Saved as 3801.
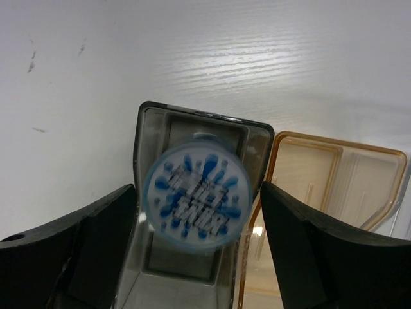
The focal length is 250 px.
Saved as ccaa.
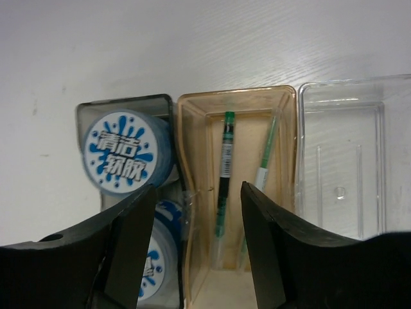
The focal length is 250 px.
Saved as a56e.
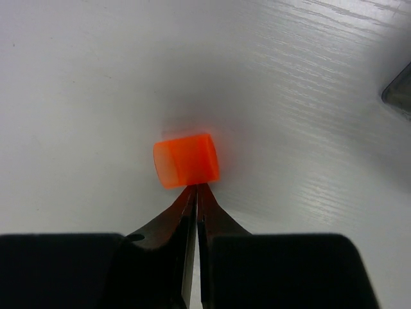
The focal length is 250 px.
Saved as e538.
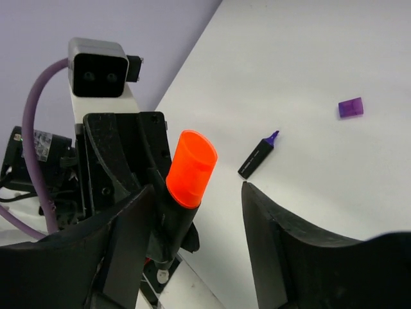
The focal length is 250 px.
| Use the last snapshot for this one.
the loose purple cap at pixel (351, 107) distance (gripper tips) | 0.319 m |
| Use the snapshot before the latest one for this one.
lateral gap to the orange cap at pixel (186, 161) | left: 0.006 m |
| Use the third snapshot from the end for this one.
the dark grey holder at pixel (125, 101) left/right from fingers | left: 0.053 m |
